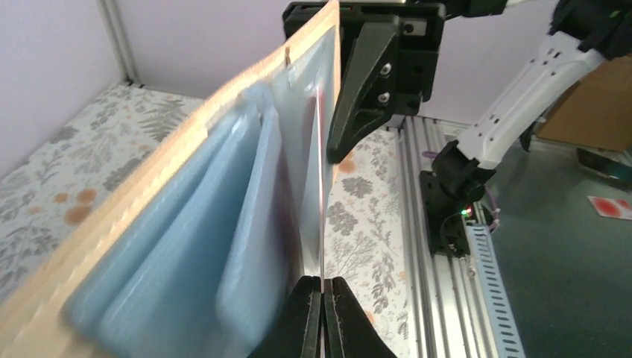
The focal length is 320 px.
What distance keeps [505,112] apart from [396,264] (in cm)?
28.3

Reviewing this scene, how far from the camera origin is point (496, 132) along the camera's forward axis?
1.537 ft

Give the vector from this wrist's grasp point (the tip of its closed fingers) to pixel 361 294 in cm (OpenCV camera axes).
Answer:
(6.5, 14.2, 39.4)

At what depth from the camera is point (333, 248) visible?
54.0cm

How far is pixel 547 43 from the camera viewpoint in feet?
1.377

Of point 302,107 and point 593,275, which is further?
point 593,275

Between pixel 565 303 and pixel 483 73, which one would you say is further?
pixel 483 73

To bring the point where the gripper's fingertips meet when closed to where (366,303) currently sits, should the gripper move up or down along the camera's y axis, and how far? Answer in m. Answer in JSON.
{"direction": "down", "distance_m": 0.153}

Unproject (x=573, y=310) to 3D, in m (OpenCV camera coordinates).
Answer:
(0.408, 0.211, 0.508)

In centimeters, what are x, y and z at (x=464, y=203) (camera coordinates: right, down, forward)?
(25.6, 4.4, 55.8)

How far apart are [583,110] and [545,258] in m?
0.421

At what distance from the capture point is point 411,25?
0.193 m

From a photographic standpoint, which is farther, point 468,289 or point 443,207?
point 443,207

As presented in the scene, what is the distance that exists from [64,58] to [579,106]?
44.55 inches

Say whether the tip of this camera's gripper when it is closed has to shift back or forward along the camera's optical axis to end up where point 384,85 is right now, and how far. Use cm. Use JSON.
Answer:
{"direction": "forward", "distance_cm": 10.3}

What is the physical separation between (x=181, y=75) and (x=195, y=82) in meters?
0.038

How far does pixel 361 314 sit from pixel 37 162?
0.738 metres

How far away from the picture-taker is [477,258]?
21.84 inches

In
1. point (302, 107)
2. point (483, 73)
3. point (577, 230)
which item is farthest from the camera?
point (483, 73)

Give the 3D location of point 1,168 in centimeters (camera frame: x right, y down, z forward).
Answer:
(-54.5, -1.7, 55.1)

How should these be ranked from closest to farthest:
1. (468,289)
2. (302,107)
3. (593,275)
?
(302,107) < (468,289) < (593,275)

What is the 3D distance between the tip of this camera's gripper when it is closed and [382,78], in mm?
141

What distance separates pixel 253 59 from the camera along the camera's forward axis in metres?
0.777

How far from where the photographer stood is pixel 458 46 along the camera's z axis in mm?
704

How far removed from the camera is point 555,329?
48.4cm

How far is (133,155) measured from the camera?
0.627 meters

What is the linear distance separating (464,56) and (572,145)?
39.8 cm
